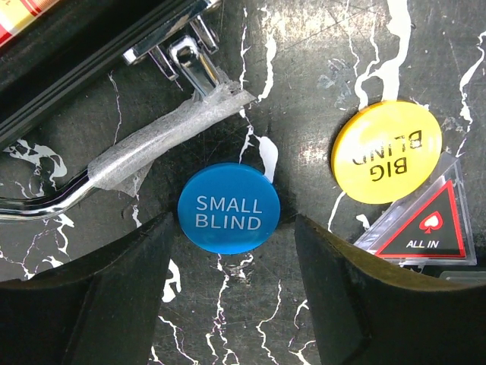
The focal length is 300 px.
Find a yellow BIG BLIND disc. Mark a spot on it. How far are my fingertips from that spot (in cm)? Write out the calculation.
Where the fingertips would meet: at (233, 221), depth ~ 14.9 cm
Yellow BIG BLIND disc: at (387, 148), depth ~ 13.5 cm
Forward = object depth - fingertip depth = 13.5 - 14.9 = -1.4 cm
Right of the fingertips ~ 7.0 cm
Down from the fingertips ~ -3.5 cm
Straight-line distance = sqrt(forward**2 + right**2 + down**2) = sqrt((-1.4)**2 + 7.0**2 + (-3.5)**2) = 8.0 cm
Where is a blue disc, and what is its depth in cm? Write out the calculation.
Location: (228, 208)
Edges: (178, 208), (279, 208)
Size in the image = 279 - 178 = 101 px
Actual size ~ 4.8 cm
Distance from the camera = focal length * actual size / size in the image = 300 * 4.8 / 101 = 14.3 cm
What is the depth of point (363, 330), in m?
0.070
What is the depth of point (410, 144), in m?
0.134
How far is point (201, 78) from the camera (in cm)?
10.0
